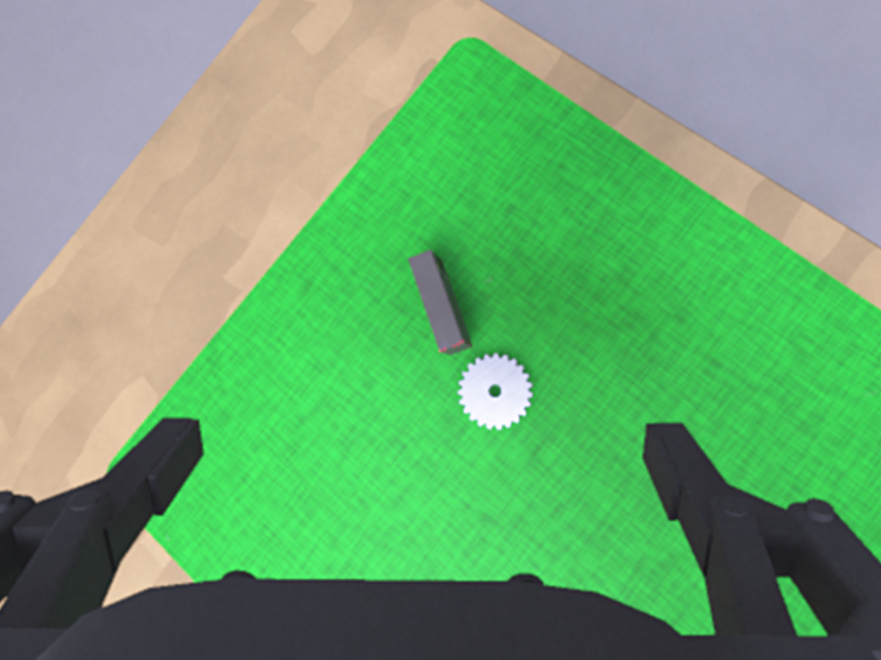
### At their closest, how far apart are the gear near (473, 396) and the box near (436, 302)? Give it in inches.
0.3 in

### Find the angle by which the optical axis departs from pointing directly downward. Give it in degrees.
12°

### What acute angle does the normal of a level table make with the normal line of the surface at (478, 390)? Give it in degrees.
1°

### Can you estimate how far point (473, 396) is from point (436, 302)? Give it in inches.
2.3 in

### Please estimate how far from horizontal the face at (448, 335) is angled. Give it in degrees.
1°

